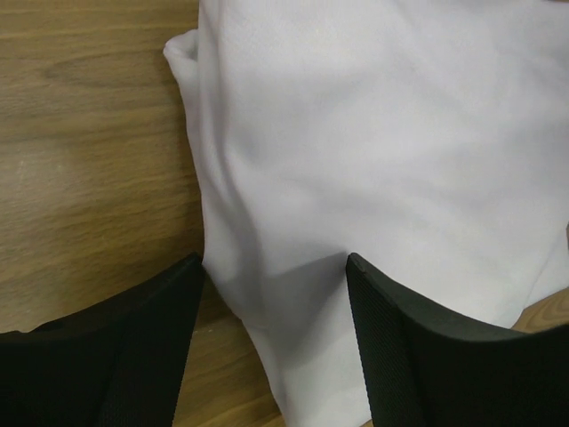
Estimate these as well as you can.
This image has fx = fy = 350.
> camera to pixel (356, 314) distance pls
About 12.9 centimetres.
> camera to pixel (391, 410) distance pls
About 8.7 centimetres.
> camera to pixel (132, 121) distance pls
About 13.3 centimetres.
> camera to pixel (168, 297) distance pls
About 10.9 centimetres.
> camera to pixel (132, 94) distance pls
About 13.2 centimetres.
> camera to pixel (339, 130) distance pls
About 13.8 centimetres.
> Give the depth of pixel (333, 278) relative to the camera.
About 14.5 centimetres.
